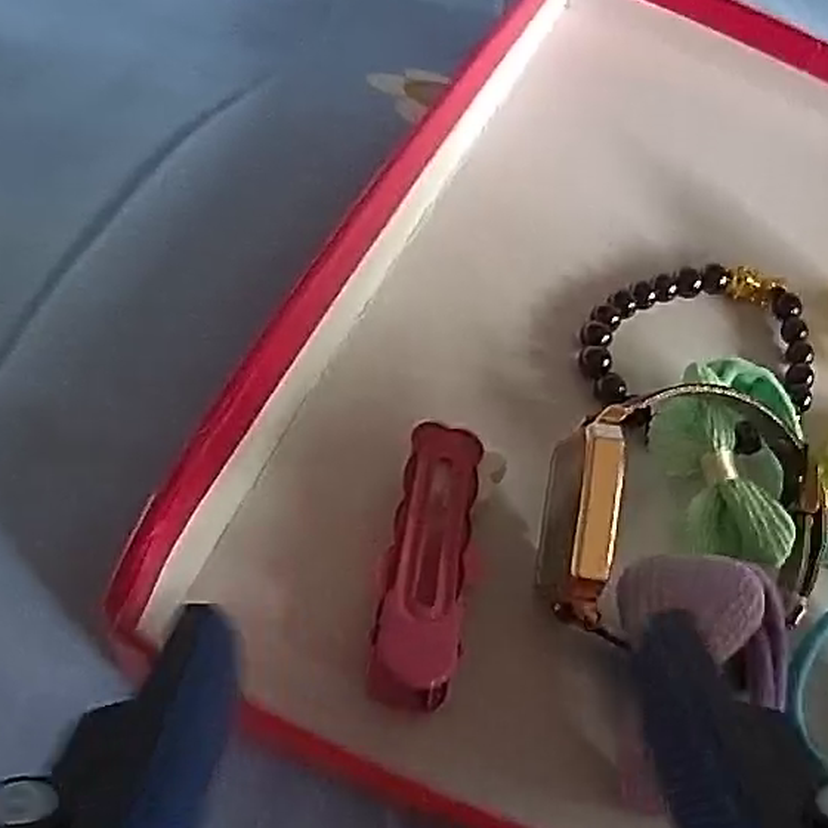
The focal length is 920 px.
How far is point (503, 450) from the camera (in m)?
0.19
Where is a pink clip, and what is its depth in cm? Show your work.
Location: (423, 574)
Edges: (384, 559), (473, 575)
Size in pixels = √((473 - 384)² + (575 - 559)²) = 90 px
True size ≈ 1.6 cm
Distance from the camera = focal length · true size / size in pixels = 920 · 1.6 / 90 = 16.4 cm
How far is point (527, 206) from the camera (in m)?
0.24
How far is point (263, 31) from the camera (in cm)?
29.1
